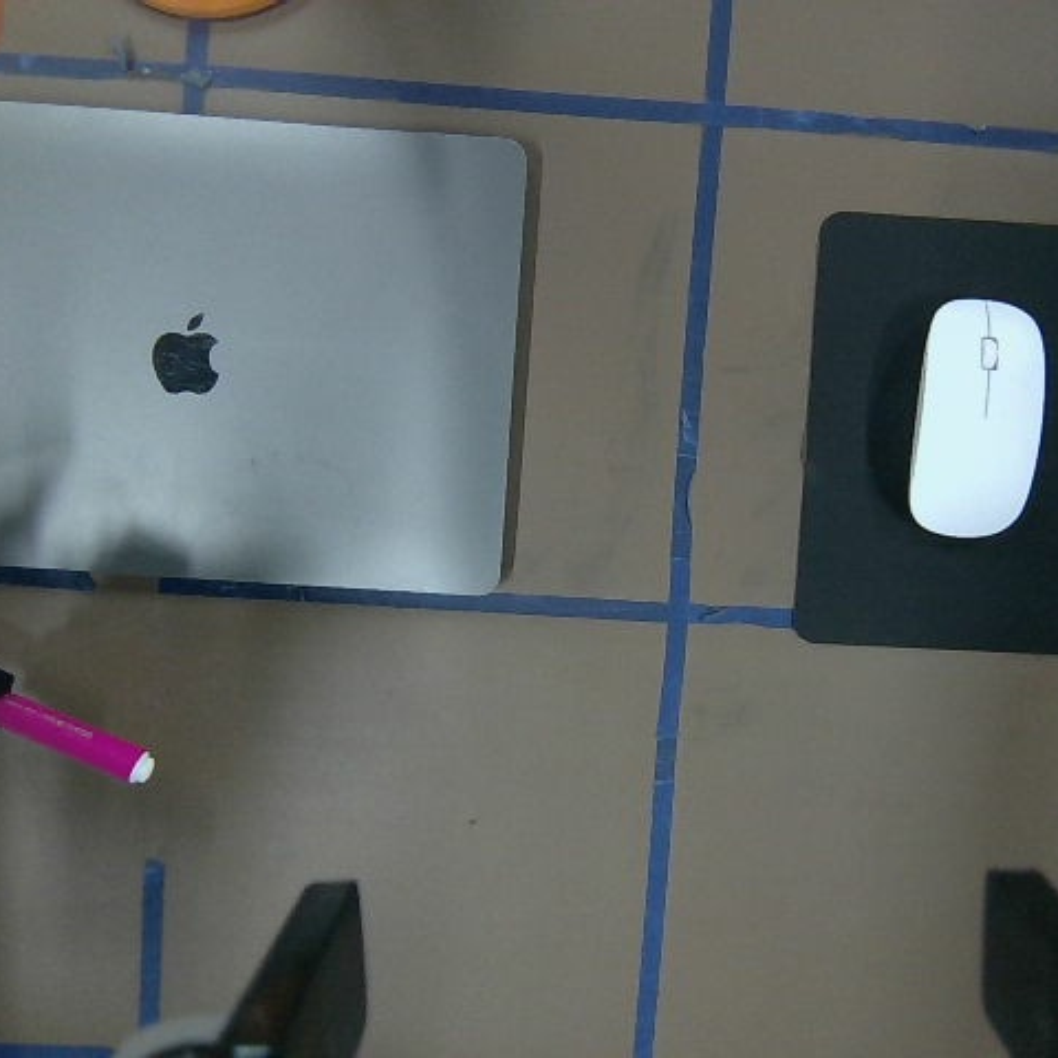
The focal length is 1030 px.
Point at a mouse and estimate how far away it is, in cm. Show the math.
Pixel: (979, 406)
Opposite edges: (964, 538), (994, 300)
Apparent span = sqrt((994 - 964)**2 + (538 - 300)**2) = 240 px
True span ~ 11.3 cm
Distance = focal length * true span / apparent span = 1030 * 11.3 / 240 = 48.5 cm
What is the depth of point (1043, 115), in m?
0.49
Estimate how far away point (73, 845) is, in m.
0.50
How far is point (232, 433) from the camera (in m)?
0.48
